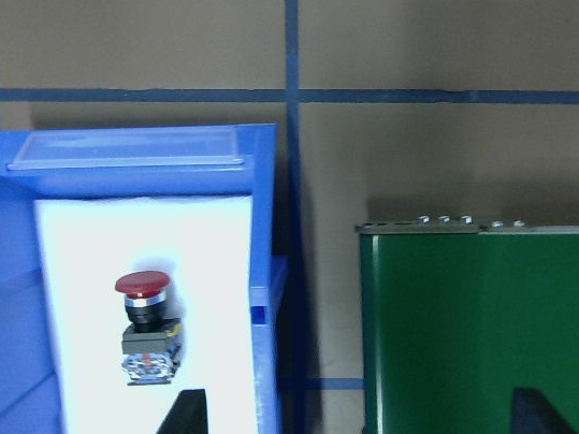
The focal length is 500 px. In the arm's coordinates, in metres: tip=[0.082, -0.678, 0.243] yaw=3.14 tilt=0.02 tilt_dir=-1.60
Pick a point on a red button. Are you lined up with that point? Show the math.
Red button: pixel (140, 285)
Going straight down, the gripper lands at: (342, 263)
Error right in the picture ~ -0.142 m
Error up in the picture ~ -0.001 m
Picture right, in the arm's axes = (cos(yaw), sin(yaw)) = (cos(3.14), sin(3.14)) = (-1.000, 0.002)
Picture up, in the arm's axes = (-sin(yaw), cos(yaw)) = (-0.002, -1.000)
Move = error right * picture right + error up * picture up = -0.142 * (-1.000, 0.002) + (-0.001) * (-0.002, -1.000) = (0.142, 0.001) m
New position = tip + move = (0.082, -0.678) + (0.142, 0.001) = (0.224, -0.677) m
Distance to move = sqrt(0.142**2 + 0.001**2) = 0.142 m
Lined up (within 0.02 m)? 0.142 >= 0.02, so no
